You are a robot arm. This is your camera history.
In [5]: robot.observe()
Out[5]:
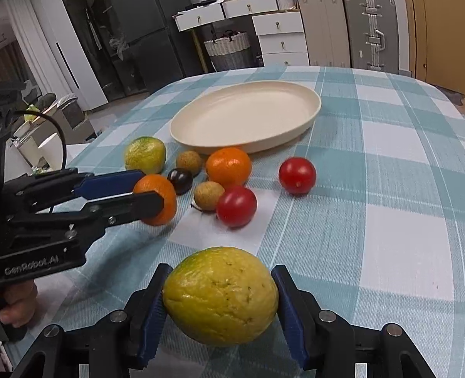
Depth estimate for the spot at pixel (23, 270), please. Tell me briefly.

Roughly 0.077 metres from the viewpoint.

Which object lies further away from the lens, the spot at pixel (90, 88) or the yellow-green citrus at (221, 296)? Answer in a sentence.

The spot at pixel (90, 88) is the more distant one.

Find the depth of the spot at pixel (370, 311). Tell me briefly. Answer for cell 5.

Close to 0.108 metres.

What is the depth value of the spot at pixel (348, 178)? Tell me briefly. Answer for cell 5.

Somewhere near 0.192 metres.

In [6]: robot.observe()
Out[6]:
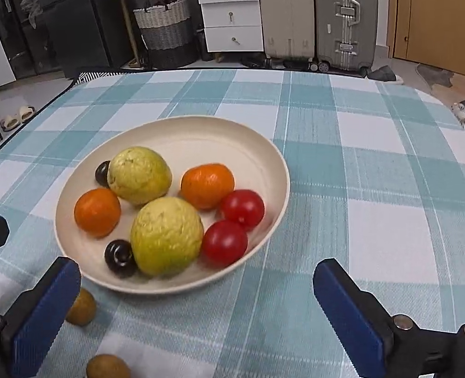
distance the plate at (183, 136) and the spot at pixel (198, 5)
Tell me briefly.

Roughly 1.718 metres in a straight line.

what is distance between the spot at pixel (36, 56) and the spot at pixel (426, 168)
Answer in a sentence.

It's about 2.820 metres.

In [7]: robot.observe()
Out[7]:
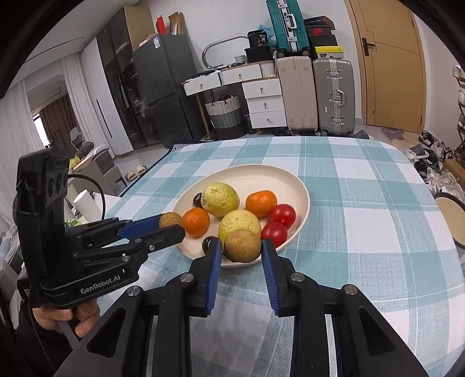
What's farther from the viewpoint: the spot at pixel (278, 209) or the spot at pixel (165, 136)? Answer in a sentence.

The spot at pixel (165, 136) is farther.

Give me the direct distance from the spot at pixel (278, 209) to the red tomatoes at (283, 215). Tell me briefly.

approx 0.009 metres

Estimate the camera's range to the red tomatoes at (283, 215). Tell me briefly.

About 0.199 metres from the camera.

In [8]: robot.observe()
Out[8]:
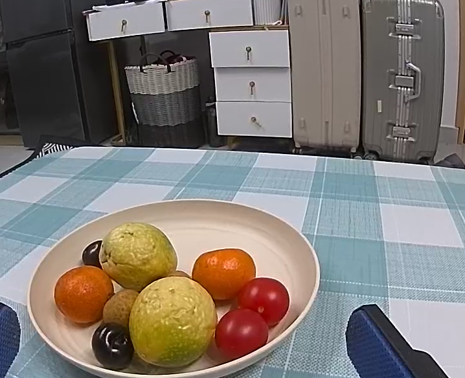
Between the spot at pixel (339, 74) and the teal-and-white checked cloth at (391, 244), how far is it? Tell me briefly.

Roughly 1.395 metres.

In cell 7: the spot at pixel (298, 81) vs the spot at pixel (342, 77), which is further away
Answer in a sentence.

My answer is the spot at pixel (298, 81).

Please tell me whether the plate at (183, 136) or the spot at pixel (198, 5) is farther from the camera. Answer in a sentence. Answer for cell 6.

The more distant is the spot at pixel (198, 5).

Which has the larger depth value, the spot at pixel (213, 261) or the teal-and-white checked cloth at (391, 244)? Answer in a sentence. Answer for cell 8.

It's the teal-and-white checked cloth at (391, 244).

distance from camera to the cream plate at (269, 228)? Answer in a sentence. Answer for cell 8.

It's 0.315 metres away.

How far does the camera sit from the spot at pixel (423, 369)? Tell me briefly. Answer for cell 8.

0.069 metres.

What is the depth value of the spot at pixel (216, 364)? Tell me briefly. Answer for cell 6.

0.145 metres, roughly.

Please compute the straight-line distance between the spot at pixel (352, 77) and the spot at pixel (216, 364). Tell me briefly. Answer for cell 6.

Best guess: 0.428 metres.

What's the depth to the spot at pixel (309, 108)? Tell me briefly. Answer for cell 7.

Approximately 1.346 metres.

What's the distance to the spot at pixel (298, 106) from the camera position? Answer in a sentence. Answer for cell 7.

Its depth is about 1.374 metres.

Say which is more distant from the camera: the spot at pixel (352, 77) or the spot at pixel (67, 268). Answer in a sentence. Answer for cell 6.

My answer is the spot at pixel (352, 77).

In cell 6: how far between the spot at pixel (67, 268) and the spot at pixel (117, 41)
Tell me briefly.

Roughly 2.096 metres.

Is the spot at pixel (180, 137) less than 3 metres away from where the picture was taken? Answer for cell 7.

Yes

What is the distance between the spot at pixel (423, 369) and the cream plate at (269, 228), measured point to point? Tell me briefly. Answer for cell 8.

approx 0.247 metres

